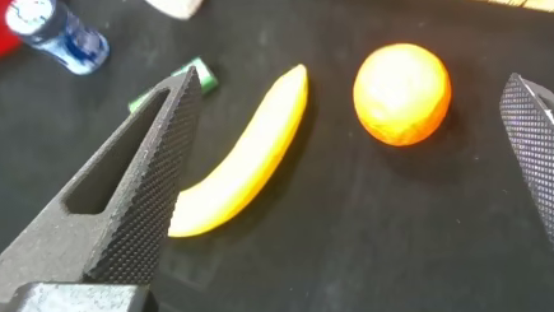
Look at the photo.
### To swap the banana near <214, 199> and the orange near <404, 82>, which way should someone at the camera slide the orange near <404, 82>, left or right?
Left

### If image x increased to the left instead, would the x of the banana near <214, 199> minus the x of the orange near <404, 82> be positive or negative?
Positive

